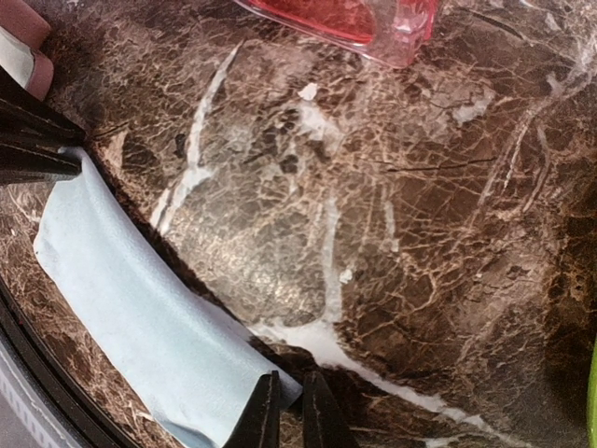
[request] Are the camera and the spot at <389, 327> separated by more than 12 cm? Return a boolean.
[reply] False
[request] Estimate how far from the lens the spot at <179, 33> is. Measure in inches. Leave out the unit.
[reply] 4.0
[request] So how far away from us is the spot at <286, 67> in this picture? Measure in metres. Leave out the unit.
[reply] 0.091
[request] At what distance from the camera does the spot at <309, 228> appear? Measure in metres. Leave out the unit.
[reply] 0.092
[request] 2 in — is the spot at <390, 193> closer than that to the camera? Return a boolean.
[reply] False
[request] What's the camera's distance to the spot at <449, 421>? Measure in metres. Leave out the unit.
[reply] 0.083
